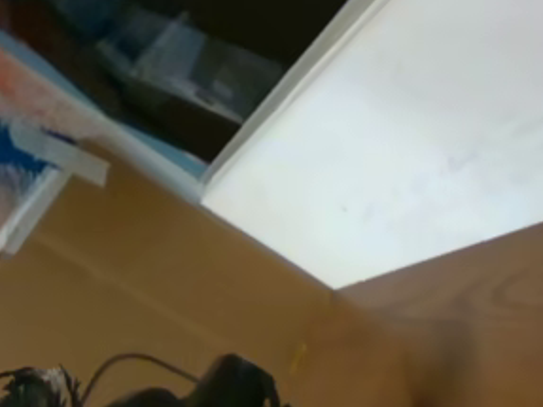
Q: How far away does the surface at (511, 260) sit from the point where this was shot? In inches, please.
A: approximately 31 inches
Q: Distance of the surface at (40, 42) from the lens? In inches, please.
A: approximately 51 inches
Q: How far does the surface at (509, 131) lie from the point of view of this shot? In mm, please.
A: approximately 677 millimetres
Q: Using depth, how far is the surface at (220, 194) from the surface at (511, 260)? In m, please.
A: approximately 0.62 metres
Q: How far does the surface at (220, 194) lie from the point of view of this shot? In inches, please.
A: approximately 49 inches
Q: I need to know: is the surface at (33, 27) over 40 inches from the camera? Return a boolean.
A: true
